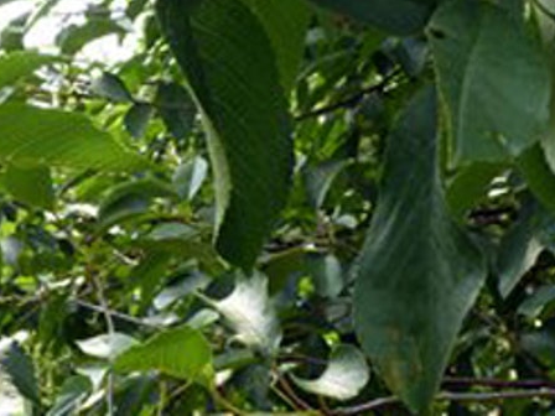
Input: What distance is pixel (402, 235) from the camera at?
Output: 48.9 centimetres.
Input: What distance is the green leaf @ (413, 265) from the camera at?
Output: 48.5 centimetres.
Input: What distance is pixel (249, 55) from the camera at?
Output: 49.7 centimetres.
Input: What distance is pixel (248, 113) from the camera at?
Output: 49.7 centimetres.
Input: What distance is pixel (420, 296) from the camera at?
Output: 48.1 centimetres.
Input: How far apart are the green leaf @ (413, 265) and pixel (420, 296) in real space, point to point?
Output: 0.8 centimetres.
